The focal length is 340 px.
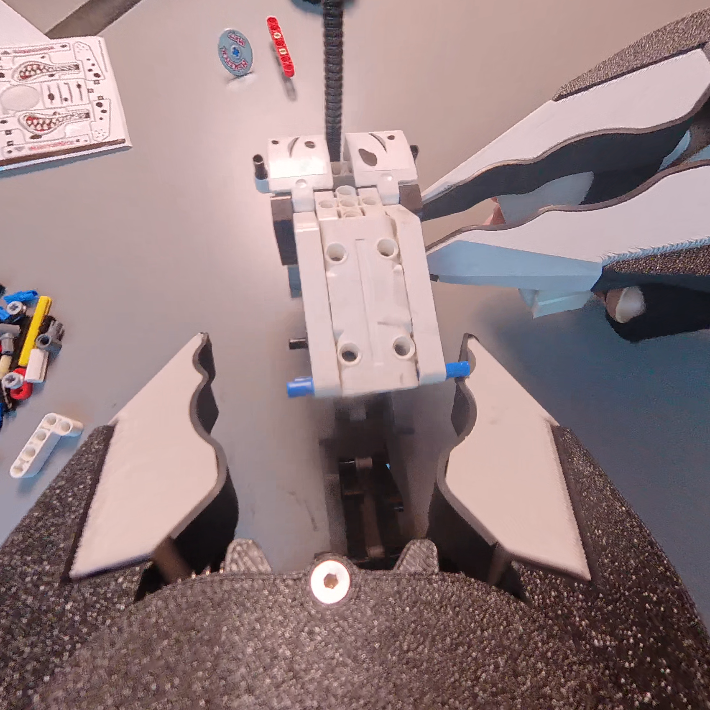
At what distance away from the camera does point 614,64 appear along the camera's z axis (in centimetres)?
12.4

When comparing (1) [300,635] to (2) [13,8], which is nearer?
(1) [300,635]

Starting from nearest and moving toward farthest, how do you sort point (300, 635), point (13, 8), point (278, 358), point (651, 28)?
point (300, 635)
point (278, 358)
point (13, 8)
point (651, 28)

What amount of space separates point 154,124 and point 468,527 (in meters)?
0.29

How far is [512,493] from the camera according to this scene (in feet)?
0.23

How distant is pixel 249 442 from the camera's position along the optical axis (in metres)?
0.17

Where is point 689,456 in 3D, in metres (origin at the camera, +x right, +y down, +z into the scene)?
(0.176, 0.055, 0.184)

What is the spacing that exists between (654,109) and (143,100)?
285 mm

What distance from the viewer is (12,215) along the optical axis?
0.20 metres

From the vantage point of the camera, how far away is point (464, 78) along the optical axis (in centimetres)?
26.3

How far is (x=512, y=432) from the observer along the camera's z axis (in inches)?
3.41

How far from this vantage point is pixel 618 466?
0.18m

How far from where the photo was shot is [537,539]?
62 mm

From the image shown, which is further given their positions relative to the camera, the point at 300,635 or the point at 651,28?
the point at 651,28

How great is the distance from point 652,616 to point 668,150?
0.459 feet

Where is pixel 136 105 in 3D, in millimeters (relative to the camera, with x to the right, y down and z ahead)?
(-150, -168, 231)

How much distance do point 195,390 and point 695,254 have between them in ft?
0.48

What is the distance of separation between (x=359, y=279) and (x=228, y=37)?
0.24m

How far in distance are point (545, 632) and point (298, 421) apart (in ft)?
0.46

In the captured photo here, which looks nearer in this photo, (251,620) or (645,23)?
(251,620)

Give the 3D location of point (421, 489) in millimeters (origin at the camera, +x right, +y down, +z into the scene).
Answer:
(33, 69, 168)

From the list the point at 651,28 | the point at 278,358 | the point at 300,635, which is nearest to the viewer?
the point at 300,635

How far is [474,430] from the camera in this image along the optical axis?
87mm
